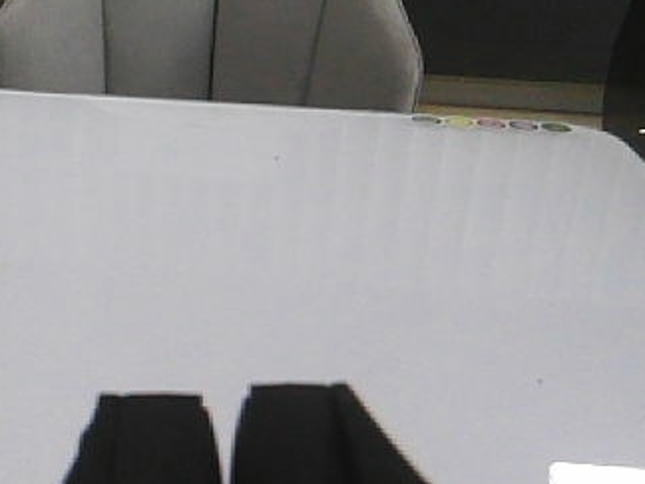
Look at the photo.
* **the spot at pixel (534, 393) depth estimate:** 19.7 in.
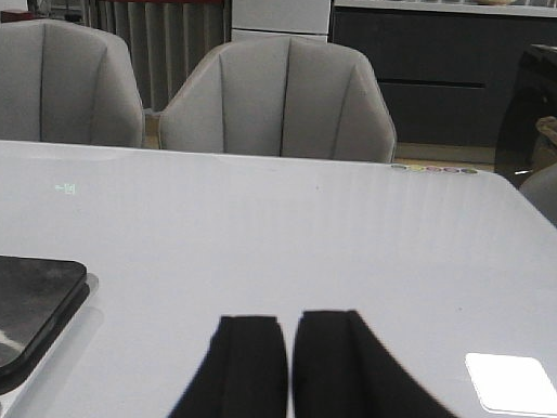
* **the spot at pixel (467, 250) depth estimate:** 23.8 in.
